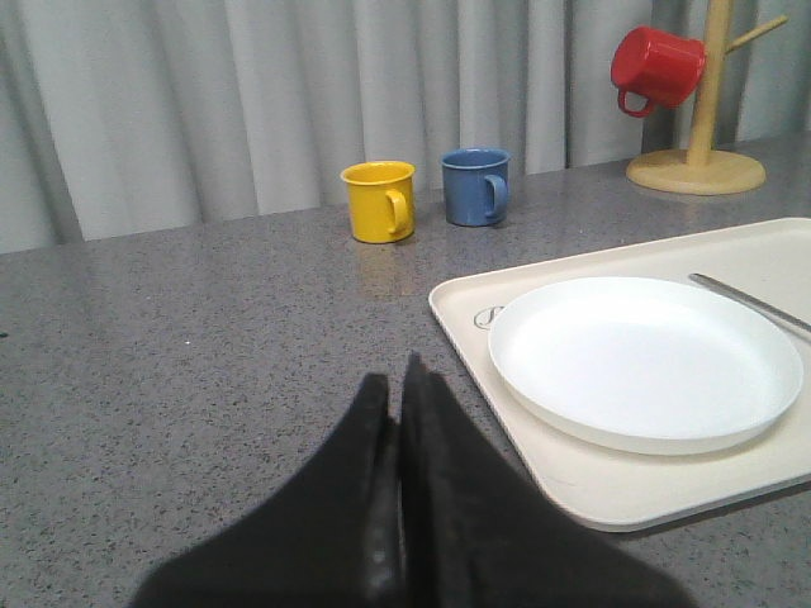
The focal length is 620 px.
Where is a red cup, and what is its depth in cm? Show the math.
Pixel: (657, 63)
Edges: (612, 63), (695, 86)
Size in pixels = sqrt((695 - 612)^2 + (86 - 63)^2) = 86 px
Physical size: about 9.1 cm
Depth = focal length * physical size / size in pixels = 620 * 9.1 / 86 = 65.6 cm
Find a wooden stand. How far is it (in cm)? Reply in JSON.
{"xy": [700, 170], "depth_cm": 73.2}
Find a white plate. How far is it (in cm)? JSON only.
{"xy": [646, 366], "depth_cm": 40.5}
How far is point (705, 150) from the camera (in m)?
0.735
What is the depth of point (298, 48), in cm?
69.3
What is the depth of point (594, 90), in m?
0.798
